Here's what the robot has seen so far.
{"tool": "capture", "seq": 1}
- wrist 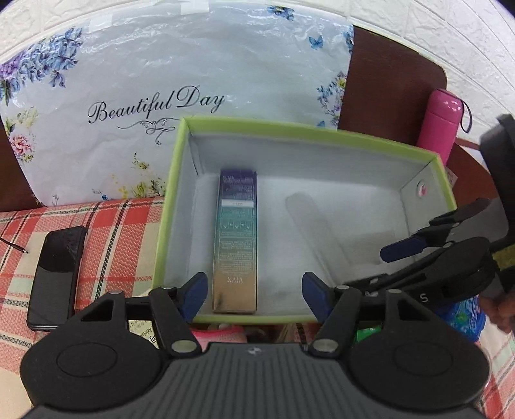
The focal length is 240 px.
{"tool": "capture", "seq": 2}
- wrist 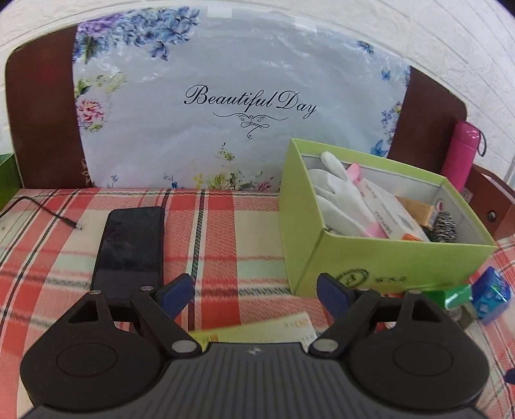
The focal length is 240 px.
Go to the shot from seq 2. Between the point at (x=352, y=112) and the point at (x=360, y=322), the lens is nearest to the point at (x=360, y=322).
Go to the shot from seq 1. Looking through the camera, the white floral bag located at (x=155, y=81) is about 22.0 centimeters away.
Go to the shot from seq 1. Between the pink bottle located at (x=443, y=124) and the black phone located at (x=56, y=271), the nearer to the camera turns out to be the black phone.
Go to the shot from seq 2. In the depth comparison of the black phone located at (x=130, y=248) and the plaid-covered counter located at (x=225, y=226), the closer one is the black phone.
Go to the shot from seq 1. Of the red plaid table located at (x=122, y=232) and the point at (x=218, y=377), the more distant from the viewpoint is the red plaid table located at (x=122, y=232).
